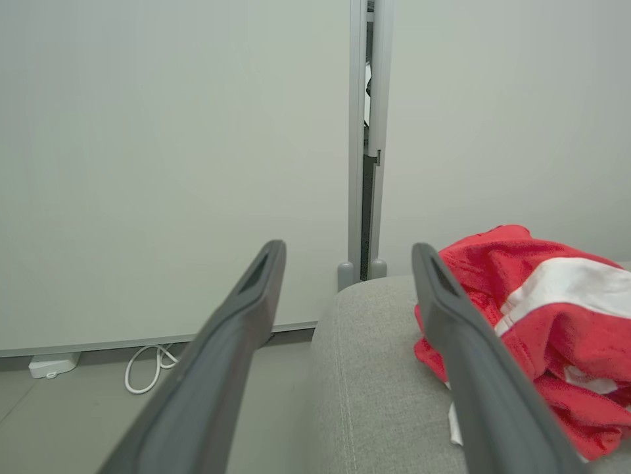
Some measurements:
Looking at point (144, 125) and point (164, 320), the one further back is point (164, 320).
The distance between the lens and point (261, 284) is 0.090 m.
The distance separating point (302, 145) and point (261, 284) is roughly 0.592 m.
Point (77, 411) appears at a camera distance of 0.714 m.
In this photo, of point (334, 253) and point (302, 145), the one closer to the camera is point (302, 145).
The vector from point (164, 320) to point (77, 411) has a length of 0.243 m.
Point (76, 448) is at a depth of 0.635 m.
